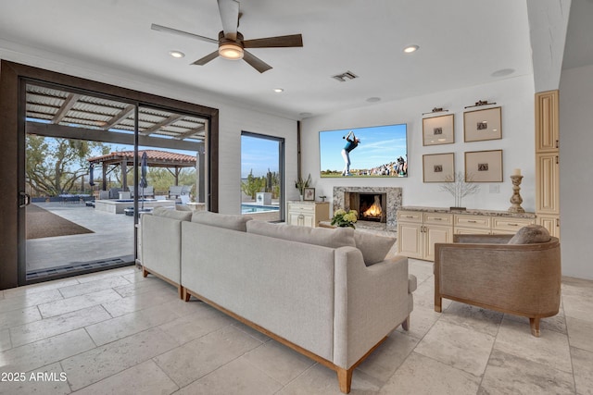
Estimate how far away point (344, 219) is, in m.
3.574
